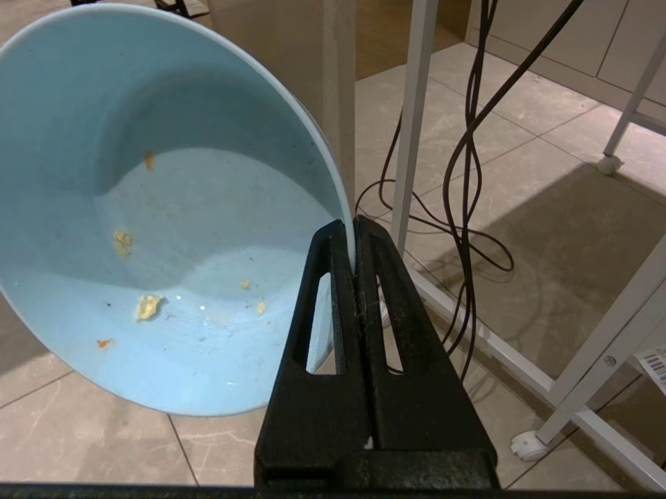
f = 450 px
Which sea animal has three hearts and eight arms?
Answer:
An octopus
Which one is farther, camera-wise: pixel (x=411, y=100) or pixel (x=336, y=106)? Answer in a sentence.
Answer:
Looking at pixel (x=411, y=100) and pixel (x=336, y=106), the one further back is pixel (x=336, y=106).
If you stretched a string from pixel (x=659, y=394) straight to the dish at (x=146, y=215), how long would it be, in inches? Roughly is fine. Answer in a sentence.
Answer:
Between pixel (x=659, y=394) and the dish at (x=146, y=215), the distance is 37 in.
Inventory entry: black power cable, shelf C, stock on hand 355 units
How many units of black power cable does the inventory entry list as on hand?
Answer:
The entry lists 355 units on hand.
Which is closer: pixel (x=372, y=109), pixel (x=246, y=321)? Answer in a sentence.
Answer:
Of pixel (x=372, y=109) and pixel (x=246, y=321), the shallower in depth is pixel (x=246, y=321).
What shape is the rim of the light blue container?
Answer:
The rim of the light blue container is round.
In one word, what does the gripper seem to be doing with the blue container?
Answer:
Holding
Depth estimate for the dish at (x=146, y=215), please. (Unit: inches) Roughly is fine. Answer in a sentence.
Answer:
From the look of it, the dish at (x=146, y=215) is 7 in from the camera.
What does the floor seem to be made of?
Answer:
Stone or ceramic tiles
